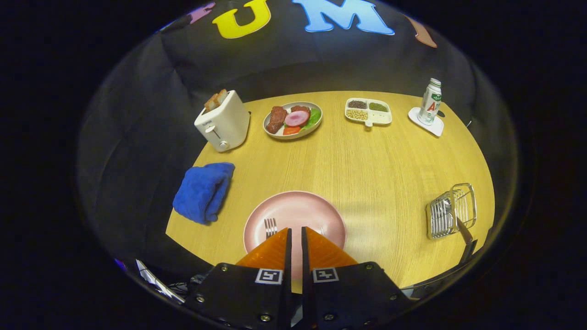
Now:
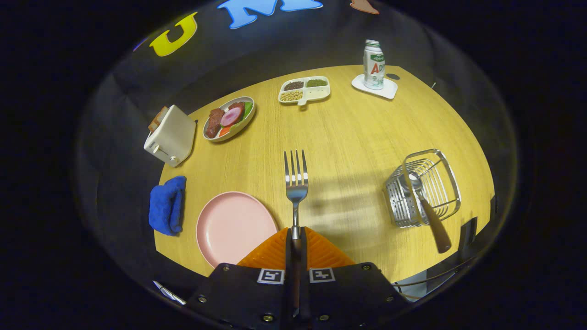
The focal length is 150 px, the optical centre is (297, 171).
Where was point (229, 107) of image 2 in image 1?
[292, 108]
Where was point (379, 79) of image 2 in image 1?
[432, 117]
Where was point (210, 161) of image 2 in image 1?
[267, 155]
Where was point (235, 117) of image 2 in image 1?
[302, 120]
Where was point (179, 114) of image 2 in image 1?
[238, 101]
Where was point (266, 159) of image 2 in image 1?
[335, 167]
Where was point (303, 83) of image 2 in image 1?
[366, 104]
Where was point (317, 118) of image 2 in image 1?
[380, 141]
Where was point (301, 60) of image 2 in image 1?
[365, 80]
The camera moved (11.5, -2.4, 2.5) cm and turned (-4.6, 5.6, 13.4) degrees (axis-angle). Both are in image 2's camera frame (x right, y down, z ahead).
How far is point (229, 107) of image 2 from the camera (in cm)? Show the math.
Match in image 1: (292, 108)
Lens distortion: too large to triangulate
Estimated depth ≈ 45.8 cm
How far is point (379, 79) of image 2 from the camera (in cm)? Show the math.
Match in image 1: (432, 117)
Lens distortion: too large to triangulate
Estimated depth ≈ 31.3 cm
